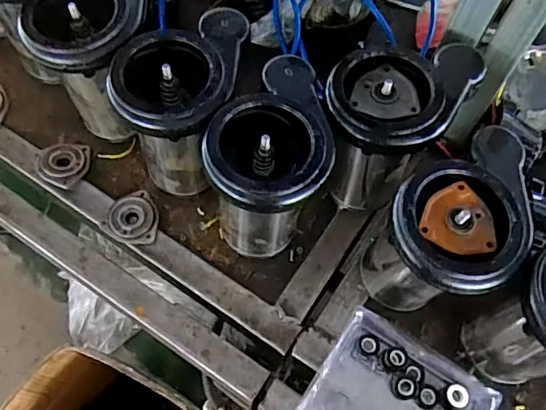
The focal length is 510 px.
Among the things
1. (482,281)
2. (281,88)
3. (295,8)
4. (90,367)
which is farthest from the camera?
(90,367)

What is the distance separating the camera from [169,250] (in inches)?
24.21

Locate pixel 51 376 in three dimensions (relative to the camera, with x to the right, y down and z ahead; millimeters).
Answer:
(-388, 300, 899)

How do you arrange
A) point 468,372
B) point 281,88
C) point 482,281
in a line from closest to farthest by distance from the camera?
point 482,281, point 281,88, point 468,372

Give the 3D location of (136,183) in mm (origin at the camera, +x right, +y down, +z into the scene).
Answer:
(-175, -28, 661)

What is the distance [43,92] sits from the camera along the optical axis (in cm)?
72.7

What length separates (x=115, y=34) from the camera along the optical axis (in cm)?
52.5

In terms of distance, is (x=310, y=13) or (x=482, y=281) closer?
(x=482, y=281)

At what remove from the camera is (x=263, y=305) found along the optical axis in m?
0.588

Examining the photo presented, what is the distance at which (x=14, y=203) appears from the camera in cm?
63.0

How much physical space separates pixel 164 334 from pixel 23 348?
93.2cm

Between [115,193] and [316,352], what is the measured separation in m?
0.317

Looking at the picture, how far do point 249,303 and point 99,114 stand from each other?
294mm

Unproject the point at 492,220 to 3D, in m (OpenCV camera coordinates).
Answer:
(0.194, 0.014, 0.455)

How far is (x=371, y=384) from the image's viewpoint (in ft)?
1.812

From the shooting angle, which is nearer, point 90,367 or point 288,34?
point 288,34

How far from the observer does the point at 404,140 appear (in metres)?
0.486

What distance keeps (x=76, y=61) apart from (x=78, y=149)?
17.1 centimetres

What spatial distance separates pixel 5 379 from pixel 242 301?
98.4 centimetres

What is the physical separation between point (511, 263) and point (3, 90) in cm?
66.5

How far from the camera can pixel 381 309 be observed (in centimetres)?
59.4

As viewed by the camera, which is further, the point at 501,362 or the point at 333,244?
the point at 333,244

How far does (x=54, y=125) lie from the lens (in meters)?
0.698
